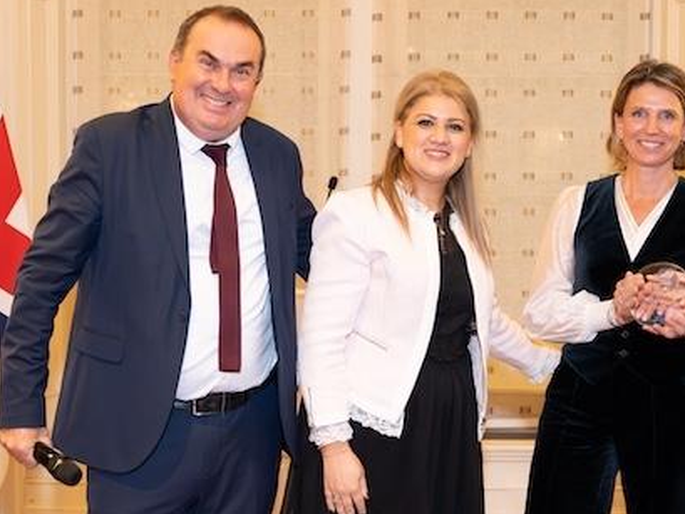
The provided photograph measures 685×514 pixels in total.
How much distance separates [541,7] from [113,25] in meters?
1.73

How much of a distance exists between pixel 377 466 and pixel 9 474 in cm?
281

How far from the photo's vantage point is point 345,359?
8.79 feet

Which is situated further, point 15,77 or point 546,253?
point 15,77

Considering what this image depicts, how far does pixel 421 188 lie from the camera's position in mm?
2777

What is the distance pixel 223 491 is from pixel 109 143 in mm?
751

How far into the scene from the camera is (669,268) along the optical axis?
109 inches

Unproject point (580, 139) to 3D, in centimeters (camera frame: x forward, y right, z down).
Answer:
(534, 98, -49)

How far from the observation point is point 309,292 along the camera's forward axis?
2665 mm

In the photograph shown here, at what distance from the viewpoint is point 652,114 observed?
9.33ft

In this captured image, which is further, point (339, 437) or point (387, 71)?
point (387, 71)

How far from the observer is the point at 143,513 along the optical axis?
8.70 ft

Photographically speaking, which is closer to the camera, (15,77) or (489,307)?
(489,307)

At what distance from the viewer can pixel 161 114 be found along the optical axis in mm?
2749

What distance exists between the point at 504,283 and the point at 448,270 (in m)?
2.71

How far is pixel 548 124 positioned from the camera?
210 inches

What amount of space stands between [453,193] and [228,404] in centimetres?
67

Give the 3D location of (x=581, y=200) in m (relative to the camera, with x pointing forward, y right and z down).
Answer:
(3.00, 0.56, -0.13)

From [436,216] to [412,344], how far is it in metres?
0.29

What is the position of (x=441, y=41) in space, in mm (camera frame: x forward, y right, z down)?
(5330, 404, -880)

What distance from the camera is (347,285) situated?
2.65m
